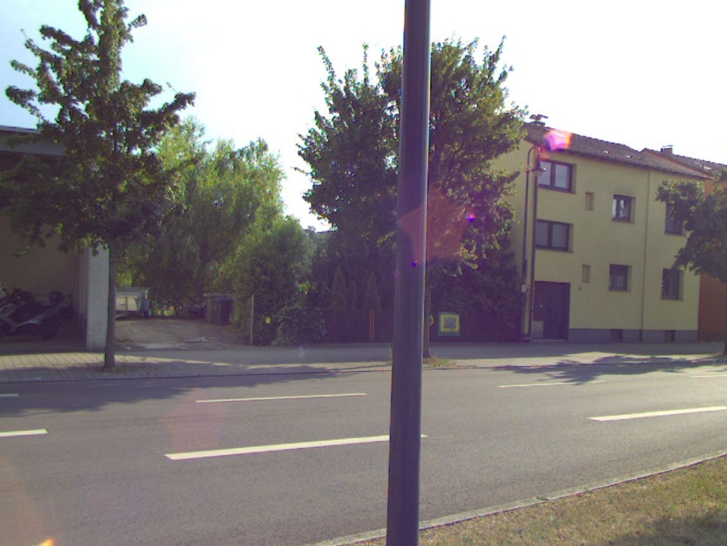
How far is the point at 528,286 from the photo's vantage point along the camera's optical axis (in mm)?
25639

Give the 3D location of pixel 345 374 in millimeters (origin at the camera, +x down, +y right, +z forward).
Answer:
(1964, -375, 13741)

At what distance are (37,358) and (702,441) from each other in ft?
41.3

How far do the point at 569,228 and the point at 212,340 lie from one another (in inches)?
586

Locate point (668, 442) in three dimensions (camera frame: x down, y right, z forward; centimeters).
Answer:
(179, 334, 750)

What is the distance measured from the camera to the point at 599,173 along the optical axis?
2771 cm

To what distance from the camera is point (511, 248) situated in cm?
2603

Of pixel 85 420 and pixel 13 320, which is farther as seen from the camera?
pixel 13 320

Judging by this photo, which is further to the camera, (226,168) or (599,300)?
(226,168)

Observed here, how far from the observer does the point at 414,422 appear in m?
8.43

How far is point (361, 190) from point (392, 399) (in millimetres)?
7441

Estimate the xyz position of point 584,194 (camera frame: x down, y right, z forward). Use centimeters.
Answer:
(-297, 879, 2761)

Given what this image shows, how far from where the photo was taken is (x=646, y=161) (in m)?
28.8

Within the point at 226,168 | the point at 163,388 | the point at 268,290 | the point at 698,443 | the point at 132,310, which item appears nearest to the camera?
the point at 698,443

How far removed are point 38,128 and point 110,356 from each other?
4.83 meters

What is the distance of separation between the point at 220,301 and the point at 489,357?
10429 millimetres

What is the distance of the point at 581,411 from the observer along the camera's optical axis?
9488 millimetres

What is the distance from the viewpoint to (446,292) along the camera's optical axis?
2400 cm

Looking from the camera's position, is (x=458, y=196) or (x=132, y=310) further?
(x=132, y=310)

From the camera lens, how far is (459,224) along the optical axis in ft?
61.1

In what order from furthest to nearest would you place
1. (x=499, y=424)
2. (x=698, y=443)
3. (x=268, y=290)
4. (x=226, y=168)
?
(x=226, y=168) → (x=268, y=290) → (x=499, y=424) → (x=698, y=443)

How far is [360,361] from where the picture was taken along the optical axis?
53.1 ft

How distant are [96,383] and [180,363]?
10.6 feet
